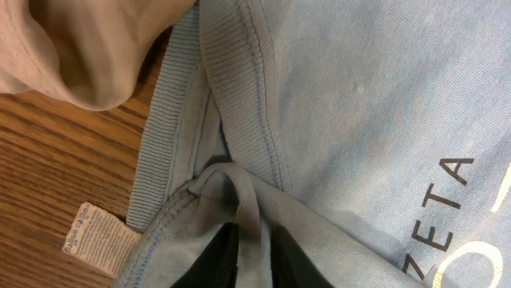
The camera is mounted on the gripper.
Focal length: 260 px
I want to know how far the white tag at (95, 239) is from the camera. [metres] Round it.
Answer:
About 0.11 metres
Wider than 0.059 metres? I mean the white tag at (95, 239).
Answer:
No
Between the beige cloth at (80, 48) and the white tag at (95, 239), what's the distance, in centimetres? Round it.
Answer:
About 8 centimetres
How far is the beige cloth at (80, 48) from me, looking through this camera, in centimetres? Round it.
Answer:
About 8 centimetres
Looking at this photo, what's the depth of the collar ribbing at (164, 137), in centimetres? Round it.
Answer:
About 10 centimetres
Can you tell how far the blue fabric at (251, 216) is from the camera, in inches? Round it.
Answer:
About 4 inches
